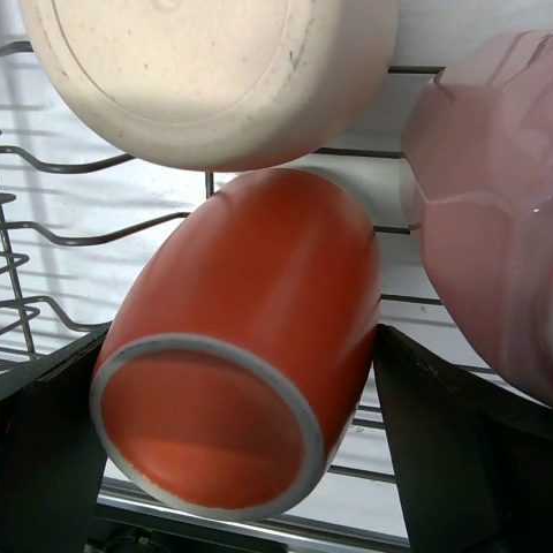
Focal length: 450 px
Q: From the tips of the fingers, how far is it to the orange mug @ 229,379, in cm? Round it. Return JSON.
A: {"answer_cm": 6}
